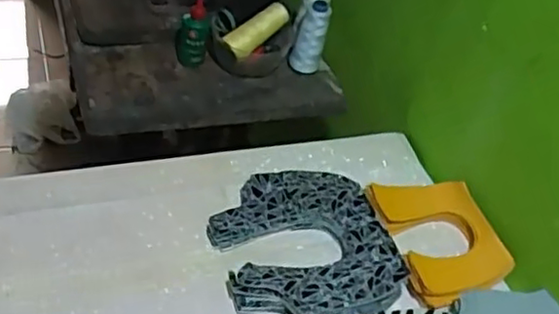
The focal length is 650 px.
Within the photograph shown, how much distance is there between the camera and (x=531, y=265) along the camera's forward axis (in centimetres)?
74.3

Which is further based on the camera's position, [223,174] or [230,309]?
[223,174]

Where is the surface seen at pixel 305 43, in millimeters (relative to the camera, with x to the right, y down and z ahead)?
(36, -168, 963)

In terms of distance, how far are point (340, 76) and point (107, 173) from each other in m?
0.425

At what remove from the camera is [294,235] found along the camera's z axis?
76.0cm

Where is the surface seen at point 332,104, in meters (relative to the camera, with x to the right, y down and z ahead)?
(0.075, -0.077, 0.968)

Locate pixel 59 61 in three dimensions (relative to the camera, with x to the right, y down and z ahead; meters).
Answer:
(-0.720, -0.310, 2.044)

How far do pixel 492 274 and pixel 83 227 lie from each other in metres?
0.453

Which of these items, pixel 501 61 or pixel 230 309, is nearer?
pixel 230 309

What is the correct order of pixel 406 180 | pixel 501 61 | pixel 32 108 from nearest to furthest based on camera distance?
pixel 501 61
pixel 406 180
pixel 32 108

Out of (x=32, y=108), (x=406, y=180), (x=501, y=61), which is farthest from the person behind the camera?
(x=32, y=108)

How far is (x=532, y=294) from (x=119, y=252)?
438 mm

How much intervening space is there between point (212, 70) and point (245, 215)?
284 mm

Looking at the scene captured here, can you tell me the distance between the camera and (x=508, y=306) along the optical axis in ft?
2.346

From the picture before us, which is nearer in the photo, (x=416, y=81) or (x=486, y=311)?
(x=486, y=311)

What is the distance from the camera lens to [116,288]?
0.679 metres

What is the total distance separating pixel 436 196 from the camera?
0.828 metres

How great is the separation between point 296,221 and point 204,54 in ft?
1.034

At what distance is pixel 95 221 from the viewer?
0.719 m

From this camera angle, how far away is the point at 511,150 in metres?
0.755

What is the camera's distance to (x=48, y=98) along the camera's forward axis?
1.646 m

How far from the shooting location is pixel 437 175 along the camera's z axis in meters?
0.868
